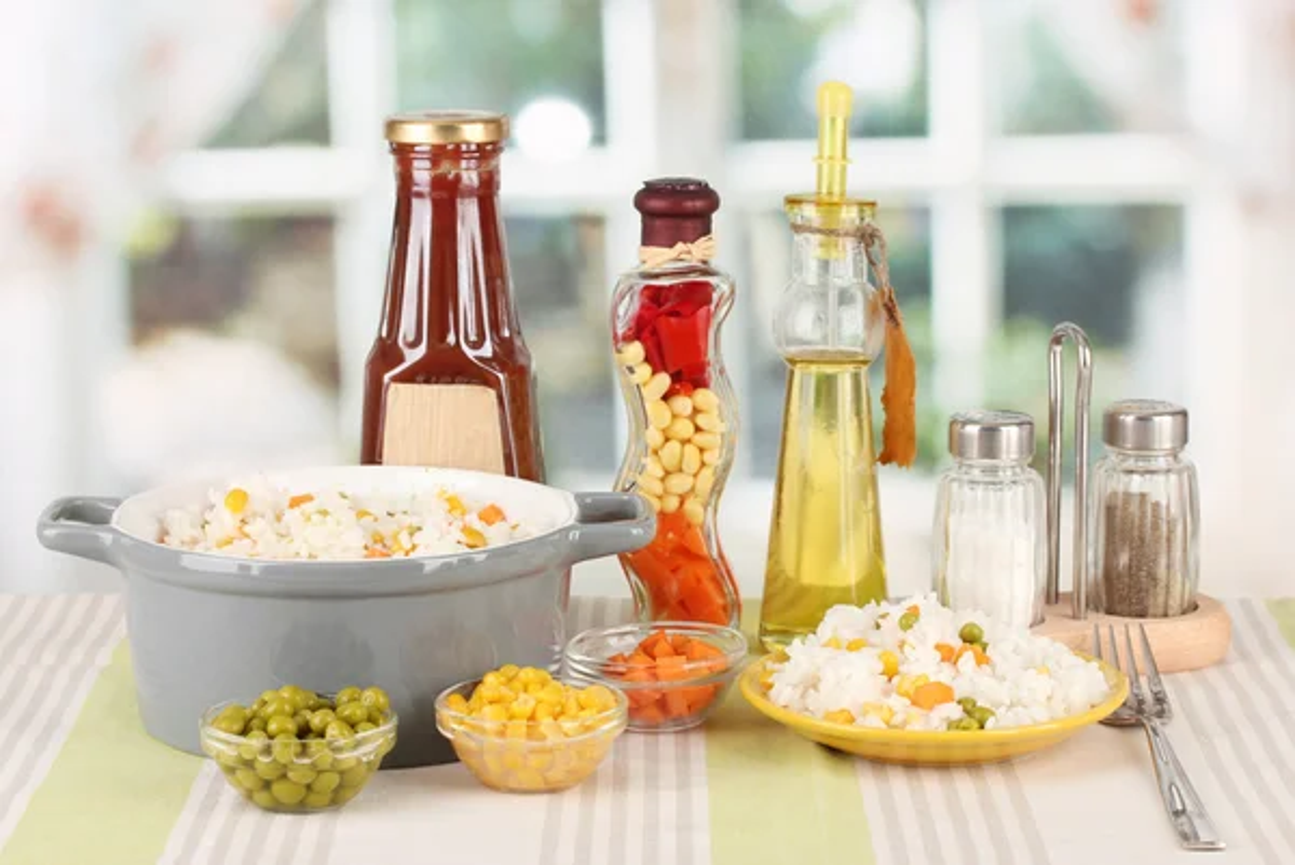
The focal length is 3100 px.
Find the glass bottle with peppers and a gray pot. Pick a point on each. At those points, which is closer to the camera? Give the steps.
Glass bottle with peppers: pixel (676, 406), depth ~ 159.0 cm
Gray pot: pixel (344, 600), depth ~ 141.0 cm
Comparison: 141.0 < 159.0
Answer: gray pot
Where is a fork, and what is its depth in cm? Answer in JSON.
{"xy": [1160, 740], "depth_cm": 144.9}
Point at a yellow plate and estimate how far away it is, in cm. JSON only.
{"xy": [929, 738], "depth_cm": 140.7}
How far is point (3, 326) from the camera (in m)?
1.871
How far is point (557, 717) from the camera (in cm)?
140.1
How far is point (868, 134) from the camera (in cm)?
183.7
